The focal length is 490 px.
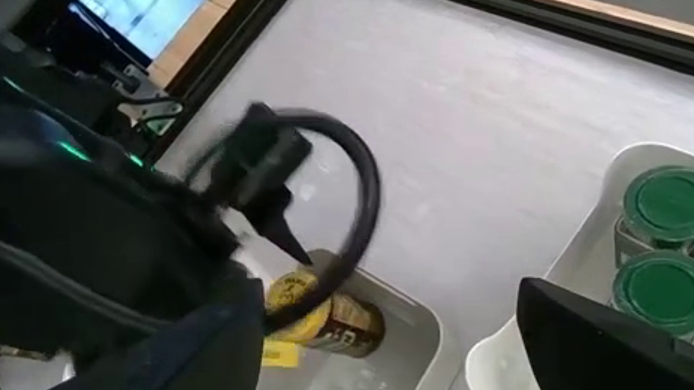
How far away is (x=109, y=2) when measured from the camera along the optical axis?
8.526ft

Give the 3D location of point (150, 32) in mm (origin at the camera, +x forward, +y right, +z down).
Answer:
(2414, -964, -796)

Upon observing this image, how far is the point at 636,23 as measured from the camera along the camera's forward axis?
42.1 cm

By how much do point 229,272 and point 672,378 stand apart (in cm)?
17.5

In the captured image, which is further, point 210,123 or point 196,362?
point 210,123

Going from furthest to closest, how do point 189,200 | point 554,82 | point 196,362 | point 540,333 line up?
point 554,82, point 189,200, point 540,333, point 196,362

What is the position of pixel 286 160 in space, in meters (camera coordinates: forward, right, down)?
(0.257, -0.032, -0.018)

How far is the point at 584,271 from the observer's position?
35.9 cm

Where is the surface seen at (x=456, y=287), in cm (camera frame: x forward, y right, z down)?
(40.5, 9.2, 7.8)

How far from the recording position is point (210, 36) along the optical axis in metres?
0.722

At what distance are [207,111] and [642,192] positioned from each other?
55.7cm

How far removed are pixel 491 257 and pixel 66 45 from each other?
2.741 ft

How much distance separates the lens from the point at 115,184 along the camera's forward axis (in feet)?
0.499

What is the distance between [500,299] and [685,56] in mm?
244

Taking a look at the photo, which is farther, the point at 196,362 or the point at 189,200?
the point at 189,200

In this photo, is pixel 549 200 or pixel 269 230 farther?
pixel 549 200

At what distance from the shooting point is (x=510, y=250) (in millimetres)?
397

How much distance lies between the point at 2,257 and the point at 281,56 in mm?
555

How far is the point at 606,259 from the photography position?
0.355 meters

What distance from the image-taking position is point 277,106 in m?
0.611

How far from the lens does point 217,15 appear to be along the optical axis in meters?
0.760

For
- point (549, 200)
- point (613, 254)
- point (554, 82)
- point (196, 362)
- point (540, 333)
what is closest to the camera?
point (196, 362)

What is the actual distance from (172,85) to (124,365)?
72.2 centimetres
